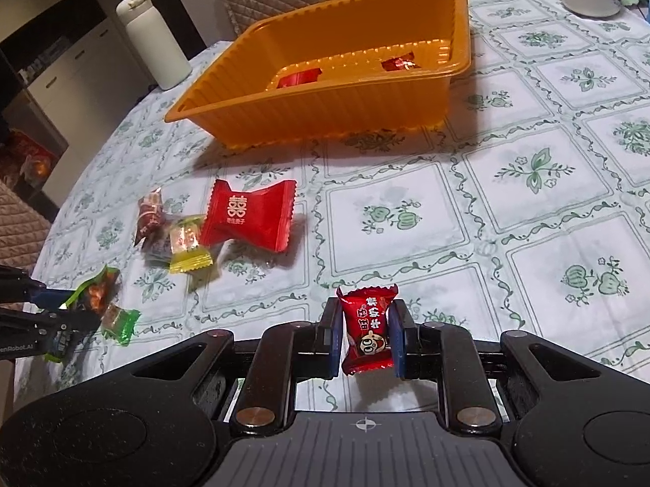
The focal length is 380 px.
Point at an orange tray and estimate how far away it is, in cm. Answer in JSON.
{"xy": [345, 36], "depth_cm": 41.1}
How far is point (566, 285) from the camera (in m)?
0.18
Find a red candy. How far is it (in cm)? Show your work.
Position in the image: (364, 306)
Edge pixels: (367, 287), (371, 369)
Apparent size = sqrt((371 - 367)^2 + (369 - 287)^2) = 82 px
Real size: about 3.0 cm
Distance from the camera = focal length * real size / apparent size = 380 * 3.0 / 82 = 13.9 cm
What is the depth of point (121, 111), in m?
2.34
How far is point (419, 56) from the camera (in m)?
0.37
